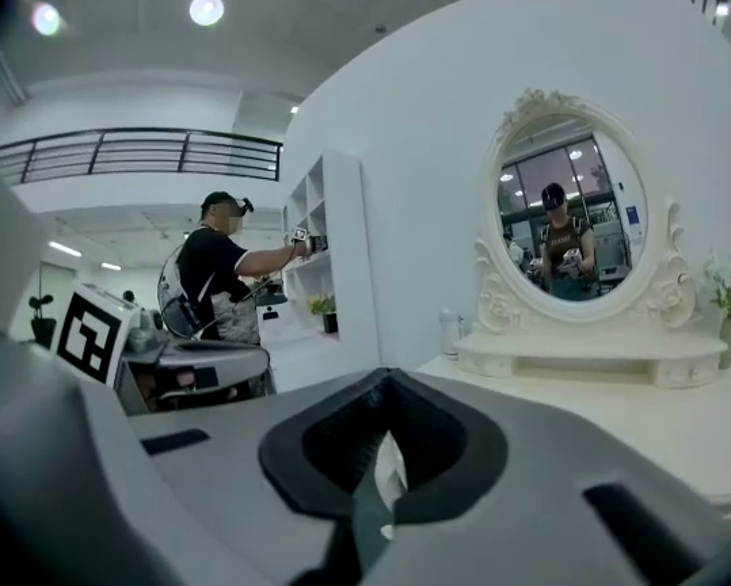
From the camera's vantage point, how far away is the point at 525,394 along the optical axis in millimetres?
394

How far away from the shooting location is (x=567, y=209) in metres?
0.397

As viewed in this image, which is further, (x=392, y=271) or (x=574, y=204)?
(x=392, y=271)

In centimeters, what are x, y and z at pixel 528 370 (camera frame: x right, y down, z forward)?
(46.9, 24.6, 47.9)

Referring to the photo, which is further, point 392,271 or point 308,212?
point 308,212

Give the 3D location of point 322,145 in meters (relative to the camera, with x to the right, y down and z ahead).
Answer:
(-0.437, -1.346, 1.599)

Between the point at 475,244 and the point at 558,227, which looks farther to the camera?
the point at 475,244

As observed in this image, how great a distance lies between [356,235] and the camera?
3.744ft

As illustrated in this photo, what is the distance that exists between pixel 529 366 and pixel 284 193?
3.165 m

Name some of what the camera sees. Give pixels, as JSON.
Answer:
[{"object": "tabletop", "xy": [659, 437]}]

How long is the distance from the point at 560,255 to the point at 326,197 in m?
1.087

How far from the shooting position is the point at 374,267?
45.90 inches

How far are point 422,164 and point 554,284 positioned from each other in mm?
723

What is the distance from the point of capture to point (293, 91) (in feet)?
9.317

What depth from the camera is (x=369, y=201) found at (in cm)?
113.2

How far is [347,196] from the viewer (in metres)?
1.114

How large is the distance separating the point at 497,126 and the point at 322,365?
4.172 ft

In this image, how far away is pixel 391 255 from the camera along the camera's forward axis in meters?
1.041
